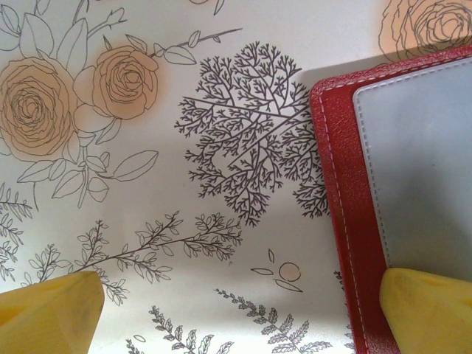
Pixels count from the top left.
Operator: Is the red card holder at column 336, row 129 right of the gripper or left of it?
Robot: right
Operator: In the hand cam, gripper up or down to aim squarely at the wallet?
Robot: up
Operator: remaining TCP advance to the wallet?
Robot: approx. 1.4cm
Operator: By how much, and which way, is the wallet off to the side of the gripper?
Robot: right by 4.4cm
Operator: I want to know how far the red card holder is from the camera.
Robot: approx. 8.7cm
